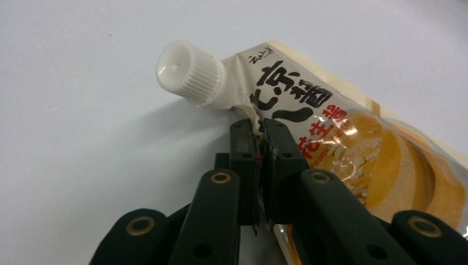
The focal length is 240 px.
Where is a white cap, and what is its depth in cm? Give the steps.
Location: (190, 71)
Endpoints: (159, 57), (226, 89)
Span in pixels = sqrt((226 - 159)^2 + (89 - 57)^2) = 74 px
True span ≈ 2.5 cm
Depth = focal length * true span / span in pixels = 240 * 2.5 / 74 = 8.1 cm
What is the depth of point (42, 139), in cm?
12.3
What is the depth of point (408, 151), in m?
0.092
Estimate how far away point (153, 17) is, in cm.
16.7
